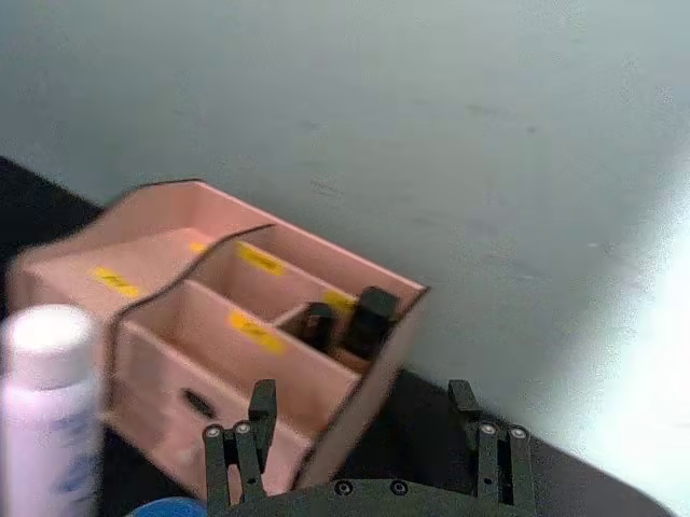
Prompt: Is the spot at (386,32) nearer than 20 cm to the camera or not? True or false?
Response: False.

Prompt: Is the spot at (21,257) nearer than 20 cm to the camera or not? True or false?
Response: False.

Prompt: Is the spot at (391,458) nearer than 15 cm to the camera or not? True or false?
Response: False.

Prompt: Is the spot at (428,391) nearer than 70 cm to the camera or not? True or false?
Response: True.

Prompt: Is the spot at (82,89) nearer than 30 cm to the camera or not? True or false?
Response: False.

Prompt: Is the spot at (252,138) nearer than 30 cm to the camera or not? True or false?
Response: False.

